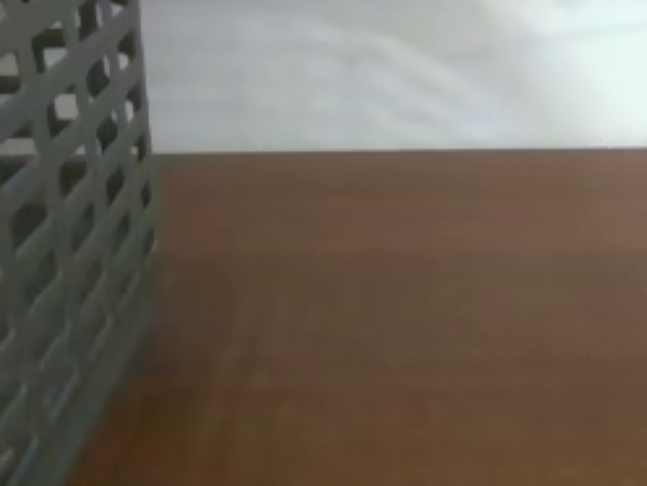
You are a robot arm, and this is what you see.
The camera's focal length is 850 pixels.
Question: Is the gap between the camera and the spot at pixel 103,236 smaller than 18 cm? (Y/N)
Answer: N

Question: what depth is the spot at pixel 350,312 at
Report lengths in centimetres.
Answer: The camera is separated from the spot at pixel 350,312 by 45.7 cm.

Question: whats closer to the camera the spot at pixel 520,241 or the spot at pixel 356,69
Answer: Between the spot at pixel 520,241 and the spot at pixel 356,69, the one more in the foreground is the spot at pixel 520,241.

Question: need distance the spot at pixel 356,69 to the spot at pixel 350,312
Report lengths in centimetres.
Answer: The 3D distance between the spot at pixel 356,69 and the spot at pixel 350,312 comes to 22.9 cm.

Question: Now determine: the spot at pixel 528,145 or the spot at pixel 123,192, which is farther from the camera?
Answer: Comparing how far the spot at pixel 528,145 and the spot at pixel 123,192 are from the camera, the farther is the spot at pixel 528,145.

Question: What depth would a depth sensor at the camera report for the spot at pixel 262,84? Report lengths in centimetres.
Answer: The spot at pixel 262,84 has a depth from the camera of 63.7 cm.

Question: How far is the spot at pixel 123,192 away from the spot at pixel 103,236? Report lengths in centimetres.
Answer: Straight-line distance, the spot at pixel 123,192 to the spot at pixel 103,236: 2.6 cm.

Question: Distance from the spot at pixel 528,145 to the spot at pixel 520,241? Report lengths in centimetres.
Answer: The spot at pixel 520,241 and the spot at pixel 528,145 sit about 14.3 cm from each other.

